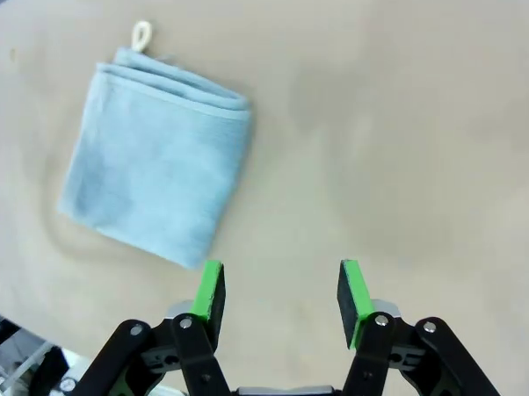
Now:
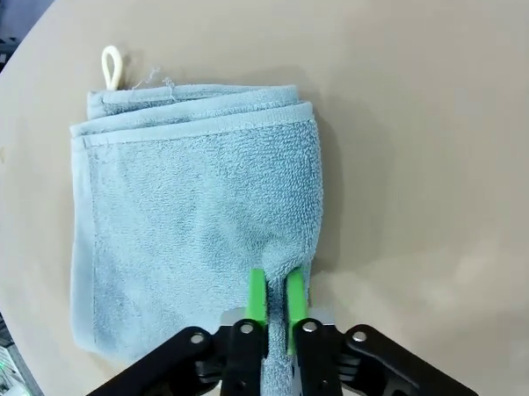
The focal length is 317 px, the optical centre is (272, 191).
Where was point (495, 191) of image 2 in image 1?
[324, 187]
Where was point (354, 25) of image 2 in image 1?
[282, 80]
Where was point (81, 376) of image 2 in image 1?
[20, 252]
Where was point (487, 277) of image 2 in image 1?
[310, 231]
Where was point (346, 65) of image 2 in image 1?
[270, 100]
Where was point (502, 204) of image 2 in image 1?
[326, 195]
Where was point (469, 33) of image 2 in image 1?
[341, 105]
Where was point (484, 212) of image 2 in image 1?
[315, 196]
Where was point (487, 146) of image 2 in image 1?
[326, 163]
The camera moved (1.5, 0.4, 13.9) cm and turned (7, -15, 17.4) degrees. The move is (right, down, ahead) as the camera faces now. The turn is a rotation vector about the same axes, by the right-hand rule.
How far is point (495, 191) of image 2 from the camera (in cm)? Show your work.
In image 1: (324, 187)
Lens distortion: too large to triangulate
Estimated depth ~ 12.3 cm
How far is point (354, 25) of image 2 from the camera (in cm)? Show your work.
In image 1: (282, 80)
Lens distortion: too large to triangulate
Estimated depth ~ 13.3 cm
